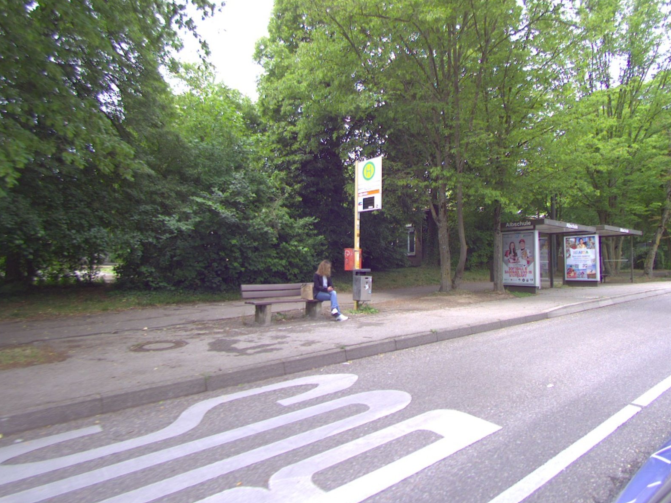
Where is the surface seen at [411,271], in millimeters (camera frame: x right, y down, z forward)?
(3856, 972, 21716)

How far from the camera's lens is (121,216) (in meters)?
12.5

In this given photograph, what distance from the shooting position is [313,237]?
16.3 meters

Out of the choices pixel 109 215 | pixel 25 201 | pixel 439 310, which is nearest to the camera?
pixel 439 310

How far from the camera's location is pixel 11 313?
988 centimetres

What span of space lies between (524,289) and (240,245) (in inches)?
404

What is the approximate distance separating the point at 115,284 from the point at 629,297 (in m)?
16.1

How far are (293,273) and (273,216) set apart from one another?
2319mm

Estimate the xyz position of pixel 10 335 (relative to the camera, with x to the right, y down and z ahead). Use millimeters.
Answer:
(-5757, 1429, 7389)

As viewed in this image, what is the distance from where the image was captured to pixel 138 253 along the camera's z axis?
12.9 metres

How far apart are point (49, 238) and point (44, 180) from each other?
1570 mm

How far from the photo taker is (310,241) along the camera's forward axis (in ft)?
52.8

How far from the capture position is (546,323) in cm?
872

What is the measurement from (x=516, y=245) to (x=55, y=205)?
571 inches

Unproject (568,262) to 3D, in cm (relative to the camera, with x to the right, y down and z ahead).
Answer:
(1016, 46, 1875)

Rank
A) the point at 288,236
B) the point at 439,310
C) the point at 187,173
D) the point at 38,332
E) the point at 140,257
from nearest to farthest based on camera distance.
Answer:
the point at 38,332 < the point at 439,310 < the point at 140,257 < the point at 288,236 < the point at 187,173

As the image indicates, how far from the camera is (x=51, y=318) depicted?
30.8 feet

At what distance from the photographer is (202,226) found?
13677 mm

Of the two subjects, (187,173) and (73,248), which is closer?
(73,248)

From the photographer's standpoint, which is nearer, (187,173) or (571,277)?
(187,173)

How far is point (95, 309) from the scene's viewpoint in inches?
427

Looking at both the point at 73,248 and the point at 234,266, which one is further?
the point at 234,266

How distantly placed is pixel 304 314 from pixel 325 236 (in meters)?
7.95
